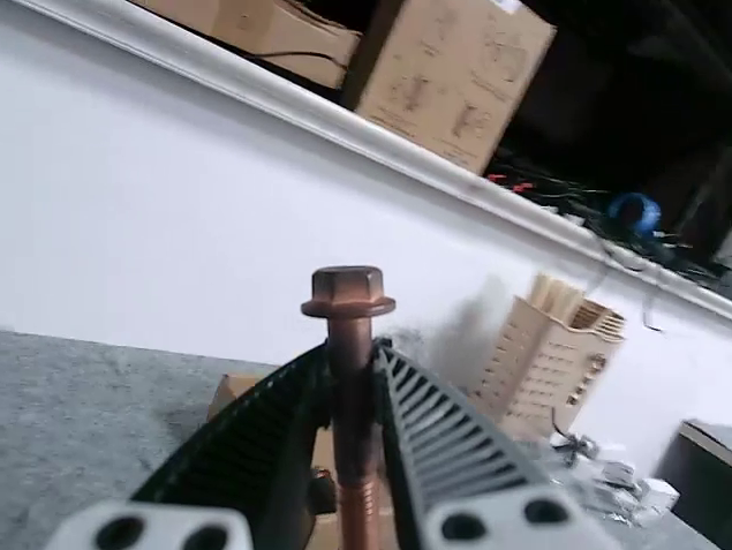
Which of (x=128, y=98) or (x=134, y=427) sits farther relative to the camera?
(x=128, y=98)

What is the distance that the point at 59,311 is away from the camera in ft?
1.756

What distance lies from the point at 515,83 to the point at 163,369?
0.562m

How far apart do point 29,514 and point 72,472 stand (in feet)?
0.157

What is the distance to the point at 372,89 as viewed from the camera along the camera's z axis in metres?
0.610

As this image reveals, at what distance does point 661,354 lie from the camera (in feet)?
3.345

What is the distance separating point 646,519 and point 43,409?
25.99 inches

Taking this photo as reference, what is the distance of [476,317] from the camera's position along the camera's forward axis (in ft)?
2.644

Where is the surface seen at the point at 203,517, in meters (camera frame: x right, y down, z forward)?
(-0.023, 0.034, 0.074)

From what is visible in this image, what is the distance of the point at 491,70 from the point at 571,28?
0.306 m

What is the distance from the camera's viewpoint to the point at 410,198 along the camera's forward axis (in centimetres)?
68.0

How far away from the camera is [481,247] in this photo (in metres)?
0.764

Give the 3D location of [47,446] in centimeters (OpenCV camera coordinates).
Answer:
(-22.4, 12.1, 36.6)

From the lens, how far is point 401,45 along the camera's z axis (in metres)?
0.611

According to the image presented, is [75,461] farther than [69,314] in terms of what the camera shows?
No

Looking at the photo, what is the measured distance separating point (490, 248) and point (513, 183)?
11.2cm

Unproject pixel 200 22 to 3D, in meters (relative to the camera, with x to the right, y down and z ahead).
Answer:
(-0.175, -0.266, 0.553)

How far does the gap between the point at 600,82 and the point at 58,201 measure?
890 mm

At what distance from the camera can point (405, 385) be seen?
0.364ft

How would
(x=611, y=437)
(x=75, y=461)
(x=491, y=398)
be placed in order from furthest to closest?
1. (x=611, y=437)
2. (x=491, y=398)
3. (x=75, y=461)

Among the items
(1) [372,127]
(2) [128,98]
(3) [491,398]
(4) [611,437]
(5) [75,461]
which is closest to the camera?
(5) [75,461]

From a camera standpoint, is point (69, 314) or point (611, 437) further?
point (611, 437)

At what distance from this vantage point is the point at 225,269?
0.598 m
